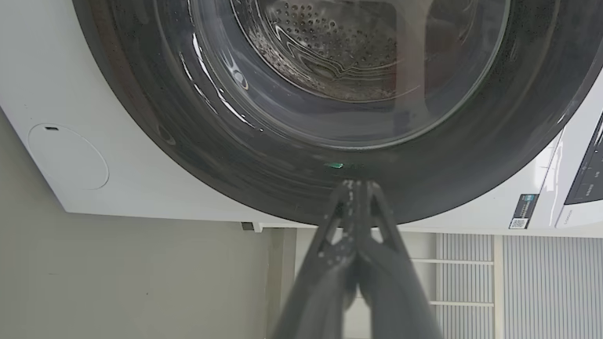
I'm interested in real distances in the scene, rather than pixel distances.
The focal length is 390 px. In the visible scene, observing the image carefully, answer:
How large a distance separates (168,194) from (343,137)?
0.268 meters

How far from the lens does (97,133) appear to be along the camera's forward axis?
0.538 m

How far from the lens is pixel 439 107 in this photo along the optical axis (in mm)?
416

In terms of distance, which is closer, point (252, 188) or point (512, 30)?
point (512, 30)

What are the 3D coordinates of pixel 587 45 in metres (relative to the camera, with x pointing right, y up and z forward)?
(0.258, 0.113, 0.309)

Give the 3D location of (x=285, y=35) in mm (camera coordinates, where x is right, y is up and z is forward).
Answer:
(-18, 155, 454)

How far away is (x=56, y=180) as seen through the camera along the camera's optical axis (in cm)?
60.7

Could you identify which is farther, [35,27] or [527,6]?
[35,27]

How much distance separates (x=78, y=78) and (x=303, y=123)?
26.8cm

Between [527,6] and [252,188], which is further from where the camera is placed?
[252,188]

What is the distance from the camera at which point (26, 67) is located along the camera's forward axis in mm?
501

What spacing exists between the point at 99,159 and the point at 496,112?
1.679 feet

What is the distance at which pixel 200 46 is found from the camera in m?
0.418

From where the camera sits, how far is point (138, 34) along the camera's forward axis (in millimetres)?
398

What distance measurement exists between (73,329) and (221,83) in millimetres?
539

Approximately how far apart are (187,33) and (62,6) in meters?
0.147

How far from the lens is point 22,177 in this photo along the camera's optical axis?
61.3 cm

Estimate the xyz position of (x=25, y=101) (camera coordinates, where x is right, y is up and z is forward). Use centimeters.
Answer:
(-34.5, 8.6, 53.3)

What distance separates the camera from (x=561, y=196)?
48.4 centimetres

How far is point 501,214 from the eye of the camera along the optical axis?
51.0cm

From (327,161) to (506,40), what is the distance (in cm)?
23.7
